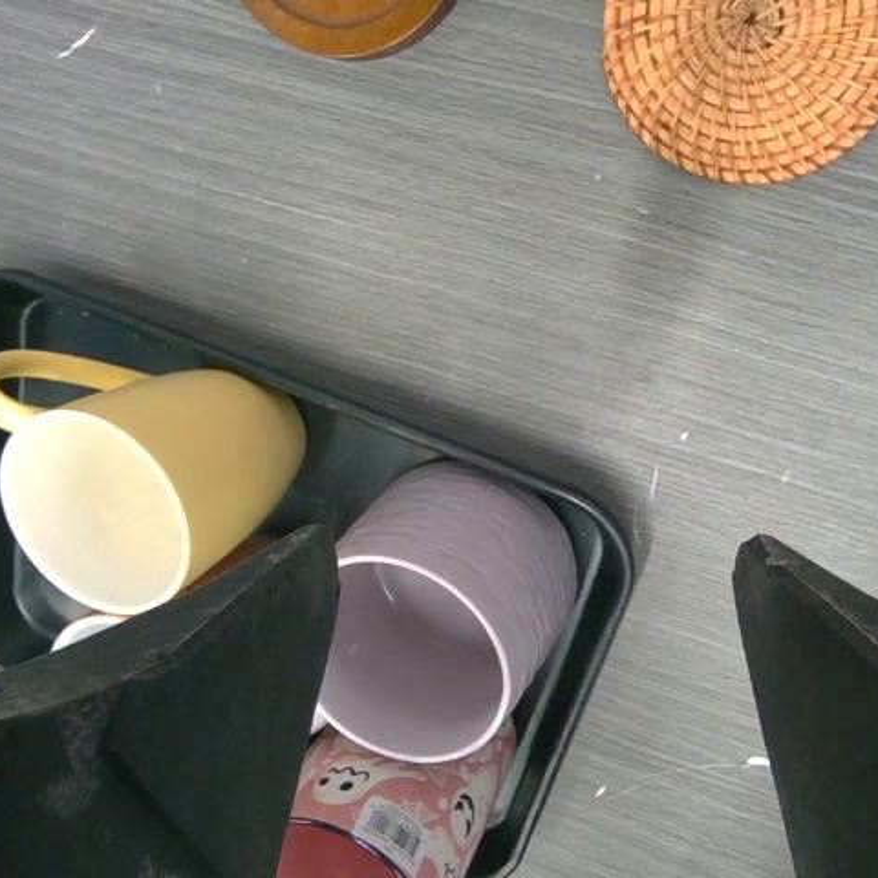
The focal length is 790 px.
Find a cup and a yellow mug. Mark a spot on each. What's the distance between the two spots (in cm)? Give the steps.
Cup: pixel (454, 549), depth ≈ 29.2 cm
Yellow mug: pixel (147, 471), depth ≈ 27.7 cm
Gap across the image ≈ 11.0 cm
Depth gap = 29.2 − 27.7 = 1.5 cm
Straight-line distance = √(gap across the image² + depth gap²) = √(11.0² + 1.5²) = 11.1 cm
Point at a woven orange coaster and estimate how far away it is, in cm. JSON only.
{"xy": [756, 83], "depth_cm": 27.4}
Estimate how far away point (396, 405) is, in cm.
35.7
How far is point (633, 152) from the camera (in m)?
0.30
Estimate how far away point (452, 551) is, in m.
0.29
